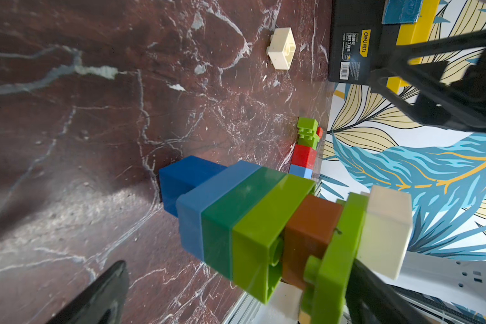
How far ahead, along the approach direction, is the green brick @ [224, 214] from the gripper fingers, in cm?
Roughly 1.9 cm
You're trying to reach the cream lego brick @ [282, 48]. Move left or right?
Right
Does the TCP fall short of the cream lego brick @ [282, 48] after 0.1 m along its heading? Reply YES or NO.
YES
